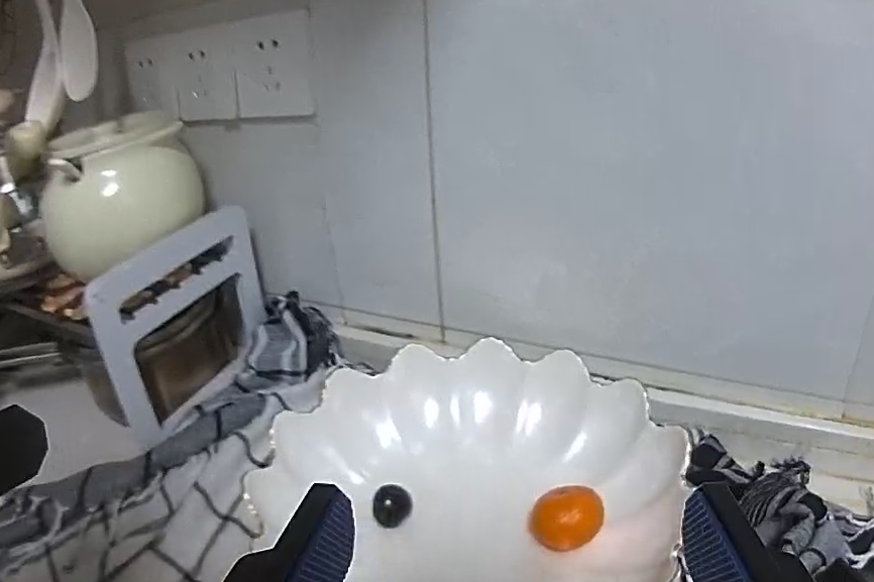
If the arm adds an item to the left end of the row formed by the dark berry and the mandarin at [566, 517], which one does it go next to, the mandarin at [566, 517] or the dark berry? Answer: the dark berry
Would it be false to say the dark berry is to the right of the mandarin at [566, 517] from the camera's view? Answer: yes
